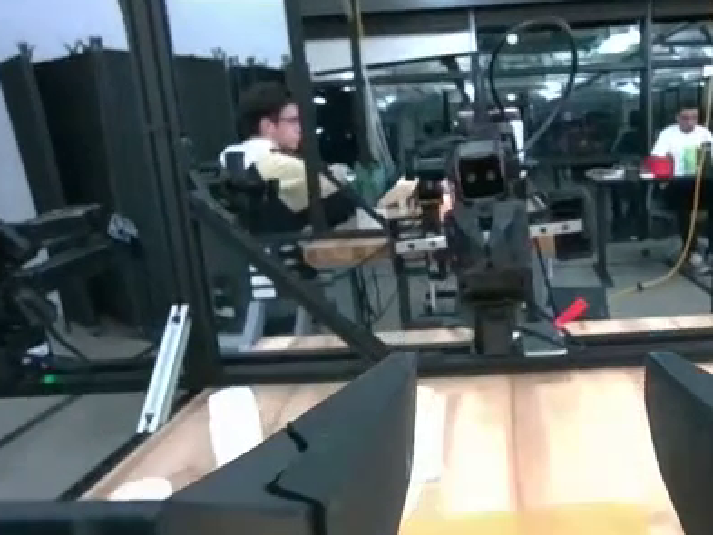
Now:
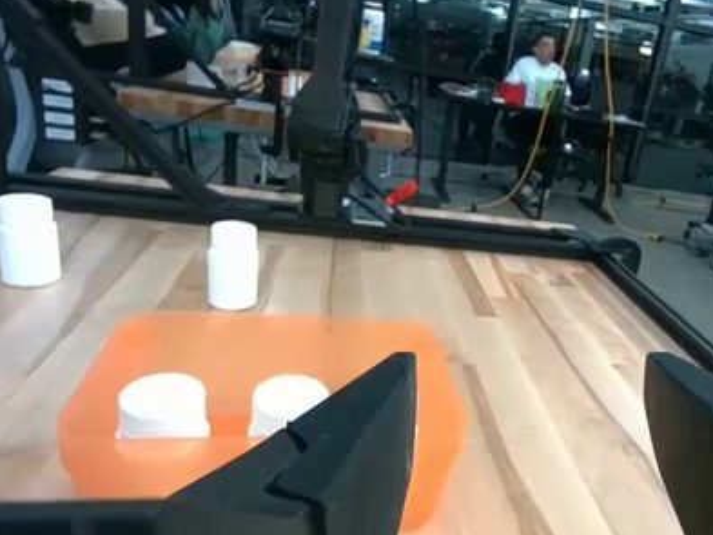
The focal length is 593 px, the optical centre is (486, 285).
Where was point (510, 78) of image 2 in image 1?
[655, 152]
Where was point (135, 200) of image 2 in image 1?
[321, 365]
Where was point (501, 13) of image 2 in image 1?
[632, 89]
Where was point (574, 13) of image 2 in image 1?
[708, 71]
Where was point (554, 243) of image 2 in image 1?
out of view
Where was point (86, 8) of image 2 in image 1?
[275, 182]
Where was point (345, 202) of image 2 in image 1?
[515, 334]
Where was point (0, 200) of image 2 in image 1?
[212, 400]
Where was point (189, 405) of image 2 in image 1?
out of view
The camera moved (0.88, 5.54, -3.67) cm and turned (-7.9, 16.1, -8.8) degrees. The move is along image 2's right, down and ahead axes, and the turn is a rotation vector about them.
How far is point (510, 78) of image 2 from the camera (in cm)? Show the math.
Same point in image 1: (655, 152)
Lens distortion: small
Without the rotation = (655, 152) rotated by (7.9, -16.1, 8.8) degrees = (512, 86)
Shift in y = 86 - 78 = 8 px, too small to triangulate
Estimated depth ≈ 358.4 cm
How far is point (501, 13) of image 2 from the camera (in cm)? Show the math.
Same point in image 1: (632, 89)
Lens distortion: small
Without the rotation = (632, 89) rotated by (7.9, -16.1, 8.8) degrees = (501, 15)
Shift in y = 15 - 13 = 2 px, too small to triangulate
Estimated depth ≈ 390.3 cm
